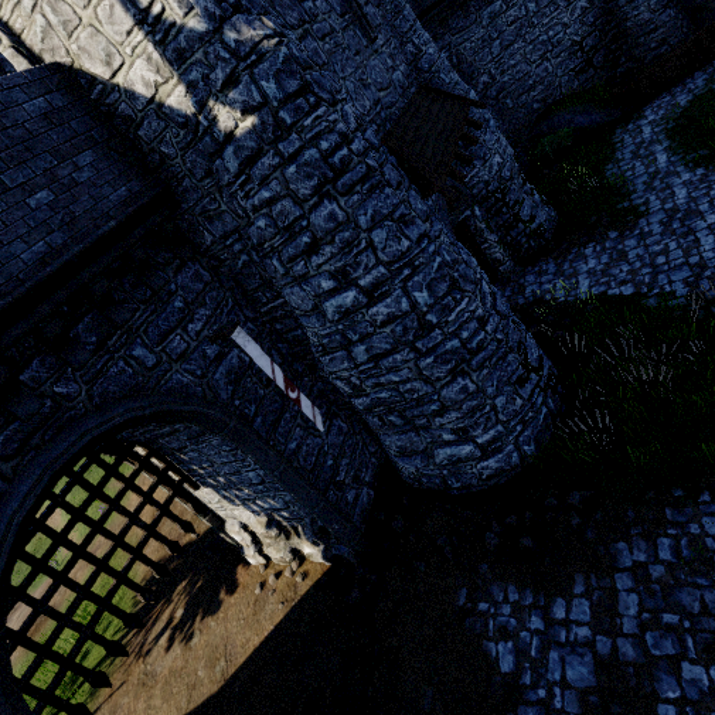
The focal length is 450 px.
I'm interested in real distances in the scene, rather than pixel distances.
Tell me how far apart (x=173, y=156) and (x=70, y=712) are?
1000 cm

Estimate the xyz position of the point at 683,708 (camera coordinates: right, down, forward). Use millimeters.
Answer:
(3986, 4293, 6072)

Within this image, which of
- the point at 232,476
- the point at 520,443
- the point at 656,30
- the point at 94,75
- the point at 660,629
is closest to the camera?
the point at 660,629

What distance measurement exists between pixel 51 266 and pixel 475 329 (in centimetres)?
706

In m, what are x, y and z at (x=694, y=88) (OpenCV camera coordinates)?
(12.30, -9.88, 16.56)

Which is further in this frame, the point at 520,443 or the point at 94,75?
the point at 520,443

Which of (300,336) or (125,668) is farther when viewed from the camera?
(125,668)

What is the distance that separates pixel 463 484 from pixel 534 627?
2971 mm

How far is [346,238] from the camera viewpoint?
7.68m

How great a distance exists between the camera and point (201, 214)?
8572mm

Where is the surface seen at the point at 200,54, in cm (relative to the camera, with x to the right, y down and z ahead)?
(-239, -461, 649)

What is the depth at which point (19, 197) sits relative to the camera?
6.18m

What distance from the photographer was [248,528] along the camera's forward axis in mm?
12114

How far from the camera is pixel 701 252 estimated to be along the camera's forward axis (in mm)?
10955

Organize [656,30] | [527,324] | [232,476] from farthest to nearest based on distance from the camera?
[656,30] > [527,324] > [232,476]

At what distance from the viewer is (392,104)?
10900mm

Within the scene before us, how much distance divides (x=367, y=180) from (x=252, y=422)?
5169 mm

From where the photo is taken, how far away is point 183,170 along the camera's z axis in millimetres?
7989

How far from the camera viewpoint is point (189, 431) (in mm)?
9270

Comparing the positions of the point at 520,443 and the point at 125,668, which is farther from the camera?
the point at 125,668

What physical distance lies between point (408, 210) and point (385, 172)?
771mm

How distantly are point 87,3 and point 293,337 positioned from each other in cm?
683

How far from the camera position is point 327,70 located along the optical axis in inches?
341
